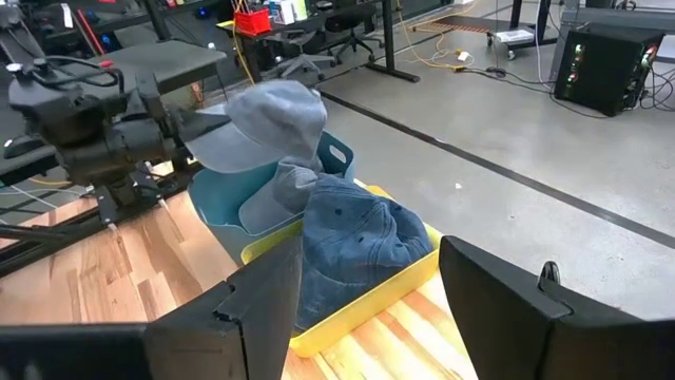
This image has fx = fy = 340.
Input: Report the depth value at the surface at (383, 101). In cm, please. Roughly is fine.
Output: Approximately 311 cm
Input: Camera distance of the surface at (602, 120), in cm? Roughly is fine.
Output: Approximately 231 cm
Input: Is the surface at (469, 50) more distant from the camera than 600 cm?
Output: No
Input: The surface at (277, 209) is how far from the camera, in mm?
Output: Approximately 608 mm
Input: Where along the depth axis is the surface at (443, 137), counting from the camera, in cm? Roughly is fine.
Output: Approximately 246 cm
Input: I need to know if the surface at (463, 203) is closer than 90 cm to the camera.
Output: No
